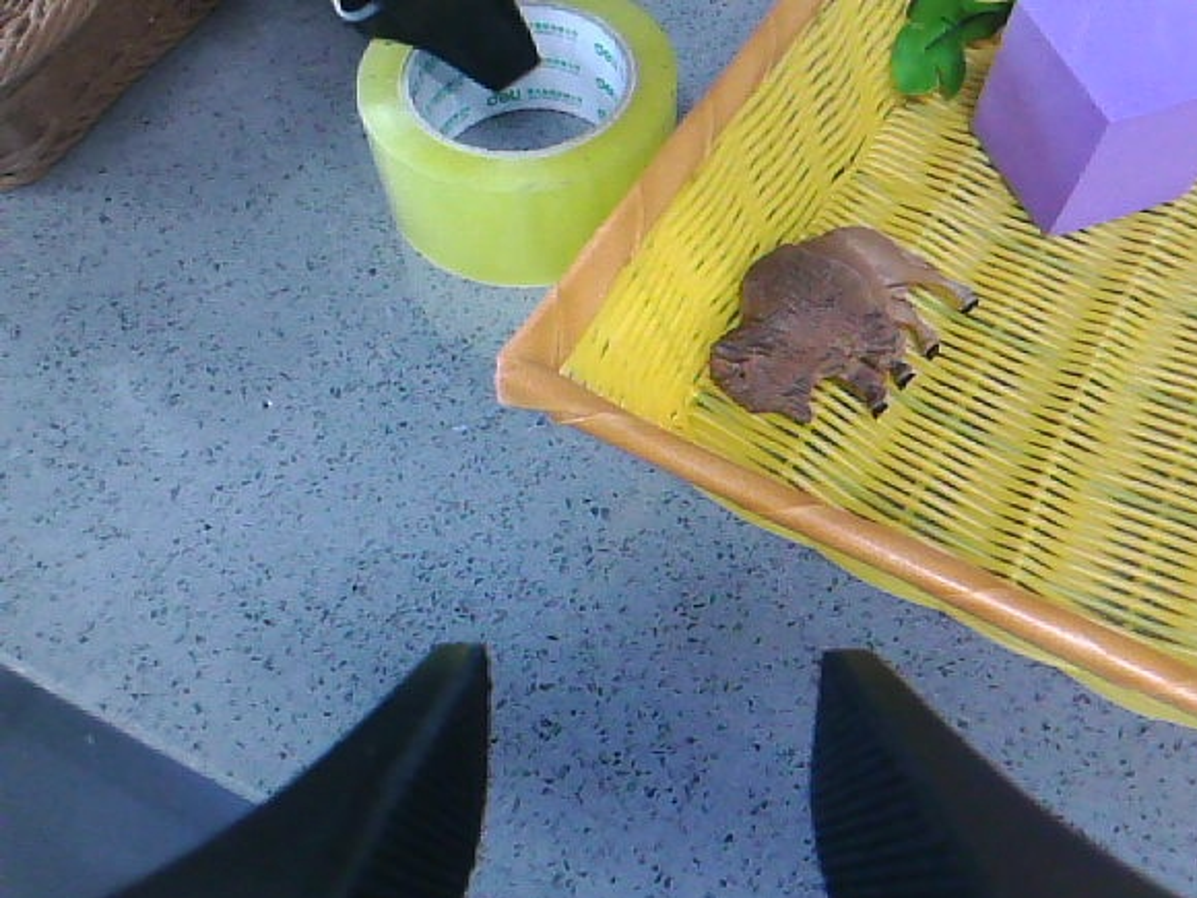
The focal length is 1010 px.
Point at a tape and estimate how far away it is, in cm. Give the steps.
Position in the image: (514, 155)
Edge pixels: (382, 185), (675, 104)
Apparent size = sqrt((675 - 382)^2 + (185 - 104)^2) = 304 px
True size: about 10.4 cm
Distance from the camera = focal length * true size / apparent size = 1010 * 10.4 / 304 = 34.6 cm
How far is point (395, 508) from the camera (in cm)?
31.6
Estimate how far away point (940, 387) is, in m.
0.331
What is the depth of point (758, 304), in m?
0.315
